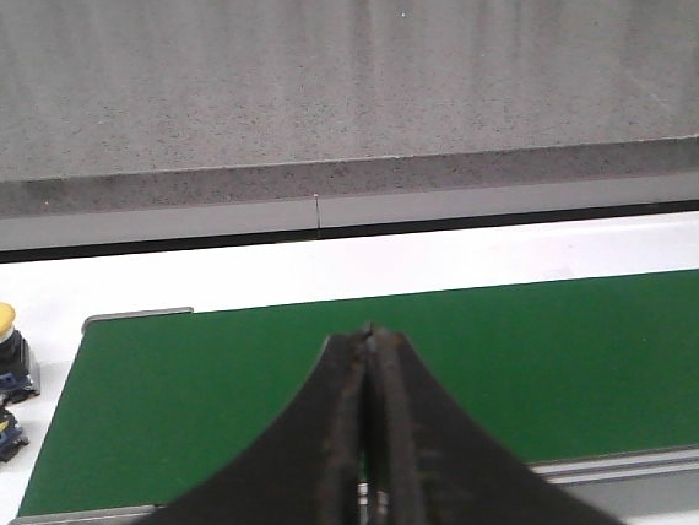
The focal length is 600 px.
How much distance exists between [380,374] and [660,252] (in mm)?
573

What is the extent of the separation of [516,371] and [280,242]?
1.028 ft

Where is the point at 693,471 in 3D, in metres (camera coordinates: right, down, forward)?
(0.201, 0.122, 0.354)

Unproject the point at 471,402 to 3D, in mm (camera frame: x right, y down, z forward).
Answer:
(75, 86, 373)

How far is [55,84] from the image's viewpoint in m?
0.73

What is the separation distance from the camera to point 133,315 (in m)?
0.45

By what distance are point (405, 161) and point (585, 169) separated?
180 millimetres

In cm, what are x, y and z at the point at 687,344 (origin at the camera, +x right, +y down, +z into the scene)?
(22.4, 5.4, 40.0)

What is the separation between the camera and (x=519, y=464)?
0.228ft

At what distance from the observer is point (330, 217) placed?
0.61 metres

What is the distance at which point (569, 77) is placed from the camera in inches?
26.97

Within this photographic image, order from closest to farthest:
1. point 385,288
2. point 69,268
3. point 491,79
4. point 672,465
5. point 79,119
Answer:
point 672,465 → point 385,288 → point 69,268 → point 79,119 → point 491,79

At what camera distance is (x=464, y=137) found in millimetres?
583

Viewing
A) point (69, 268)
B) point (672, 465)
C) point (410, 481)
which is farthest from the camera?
point (69, 268)

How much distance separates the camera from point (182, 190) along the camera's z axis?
0.57 metres

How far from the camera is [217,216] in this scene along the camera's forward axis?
23.76 inches

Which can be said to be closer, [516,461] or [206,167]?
[516,461]

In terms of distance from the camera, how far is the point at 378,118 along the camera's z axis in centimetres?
62.5

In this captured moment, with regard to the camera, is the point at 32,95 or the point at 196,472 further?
the point at 32,95

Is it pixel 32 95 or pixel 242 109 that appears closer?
pixel 242 109

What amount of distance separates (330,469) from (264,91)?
0.67m

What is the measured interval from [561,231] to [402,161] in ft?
0.61

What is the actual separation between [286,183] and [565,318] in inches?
11.24
